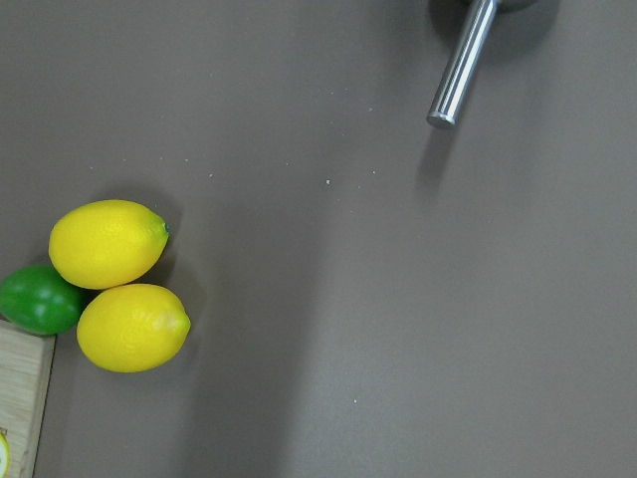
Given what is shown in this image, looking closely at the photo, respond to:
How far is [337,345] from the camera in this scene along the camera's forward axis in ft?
1.213

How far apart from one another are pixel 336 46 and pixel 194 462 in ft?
1.188

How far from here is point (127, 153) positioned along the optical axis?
15.38 inches

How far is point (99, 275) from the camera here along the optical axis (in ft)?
1.115

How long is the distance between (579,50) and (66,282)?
435mm

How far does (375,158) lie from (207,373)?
22.4 cm

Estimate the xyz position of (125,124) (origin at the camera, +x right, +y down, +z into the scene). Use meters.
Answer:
(-0.165, -0.096, 0.391)

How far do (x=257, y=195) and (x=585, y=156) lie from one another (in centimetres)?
25.5

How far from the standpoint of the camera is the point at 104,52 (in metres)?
0.393

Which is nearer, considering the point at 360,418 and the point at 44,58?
the point at 360,418

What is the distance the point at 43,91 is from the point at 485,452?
1.557ft

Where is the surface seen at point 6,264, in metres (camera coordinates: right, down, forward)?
(-0.277, 0.024, 0.405)

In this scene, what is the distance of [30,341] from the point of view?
15.19 inches

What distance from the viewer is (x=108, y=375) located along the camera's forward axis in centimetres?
39.4

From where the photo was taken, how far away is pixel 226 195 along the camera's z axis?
1.248 feet

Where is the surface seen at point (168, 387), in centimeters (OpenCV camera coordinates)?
(-12.7, 12.7, 38.8)

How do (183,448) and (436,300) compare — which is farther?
(183,448)

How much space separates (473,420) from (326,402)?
11.4 centimetres

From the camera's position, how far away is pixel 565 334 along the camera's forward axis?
0.348 metres

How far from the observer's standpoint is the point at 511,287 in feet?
1.158
